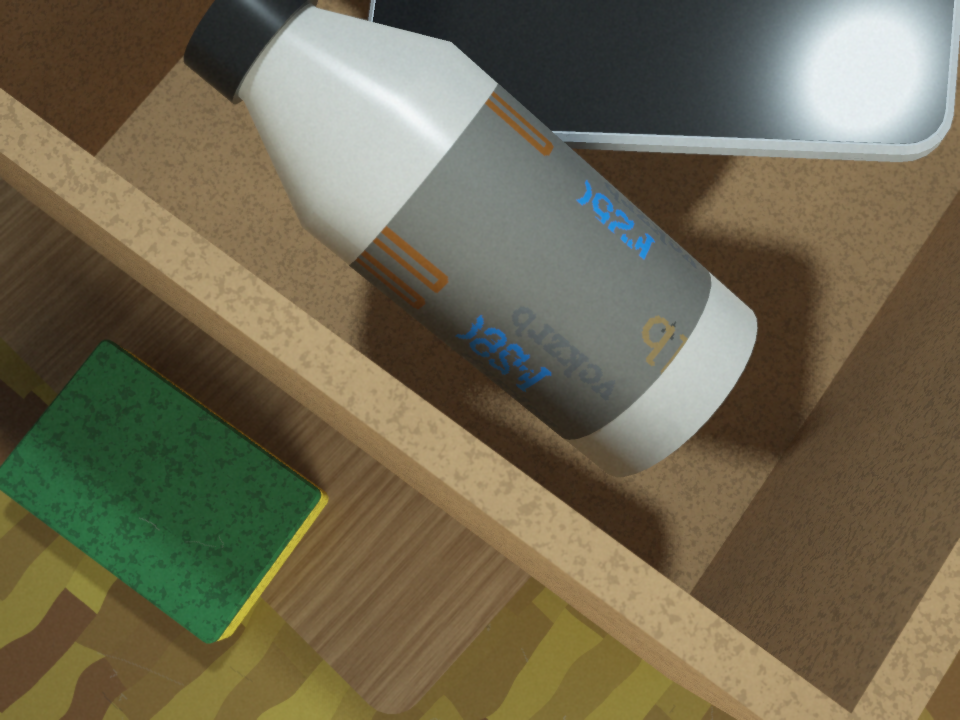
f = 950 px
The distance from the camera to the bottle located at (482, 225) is one hundred ninety-six millimetres.
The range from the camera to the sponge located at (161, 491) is three hundred twenty-three millimetres.
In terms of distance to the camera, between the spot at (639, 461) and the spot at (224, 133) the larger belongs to the spot at (224, 133).
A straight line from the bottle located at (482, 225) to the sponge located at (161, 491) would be one hundred eighty-two millimetres long.
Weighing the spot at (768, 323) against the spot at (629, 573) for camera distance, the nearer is the spot at (629, 573).
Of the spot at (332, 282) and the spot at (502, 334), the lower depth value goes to the spot at (502, 334).
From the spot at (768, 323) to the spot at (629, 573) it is two hundred eight millimetres.
